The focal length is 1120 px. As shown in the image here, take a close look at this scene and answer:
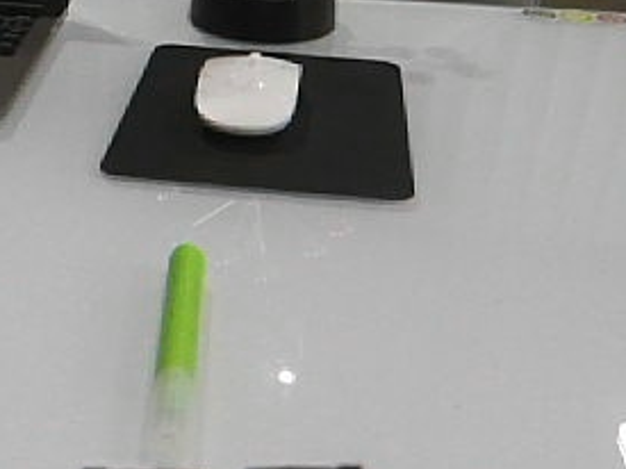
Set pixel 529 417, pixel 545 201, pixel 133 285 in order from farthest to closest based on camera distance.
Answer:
pixel 545 201 → pixel 133 285 → pixel 529 417

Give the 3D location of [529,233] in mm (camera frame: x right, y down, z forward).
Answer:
(104, 0, 559)

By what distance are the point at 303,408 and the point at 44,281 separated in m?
0.14

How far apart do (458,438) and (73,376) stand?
14.4cm

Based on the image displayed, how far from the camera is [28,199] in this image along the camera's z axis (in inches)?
21.29

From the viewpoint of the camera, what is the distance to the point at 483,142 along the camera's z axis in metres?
0.65

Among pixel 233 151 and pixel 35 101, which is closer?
pixel 233 151

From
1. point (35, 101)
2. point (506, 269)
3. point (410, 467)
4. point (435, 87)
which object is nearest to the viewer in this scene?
point (410, 467)

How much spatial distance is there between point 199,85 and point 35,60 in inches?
4.75

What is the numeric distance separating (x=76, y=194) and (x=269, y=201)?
97mm

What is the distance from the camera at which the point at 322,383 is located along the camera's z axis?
43.0 cm

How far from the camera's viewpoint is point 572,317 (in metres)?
0.49

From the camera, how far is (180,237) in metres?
0.52

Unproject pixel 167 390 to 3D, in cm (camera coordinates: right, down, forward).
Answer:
(-5.4, 5.8, 41.3)

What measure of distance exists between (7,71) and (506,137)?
11.70 inches

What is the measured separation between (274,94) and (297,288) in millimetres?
171

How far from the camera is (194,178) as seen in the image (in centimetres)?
57.4

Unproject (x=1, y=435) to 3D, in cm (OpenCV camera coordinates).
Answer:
(-10.9, 7.0, 38.3)

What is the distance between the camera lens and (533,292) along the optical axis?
508 mm

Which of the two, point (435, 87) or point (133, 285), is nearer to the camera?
point (133, 285)

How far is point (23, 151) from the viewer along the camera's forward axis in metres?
0.59

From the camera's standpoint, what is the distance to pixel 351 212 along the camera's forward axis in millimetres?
558

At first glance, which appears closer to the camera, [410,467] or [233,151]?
[410,467]
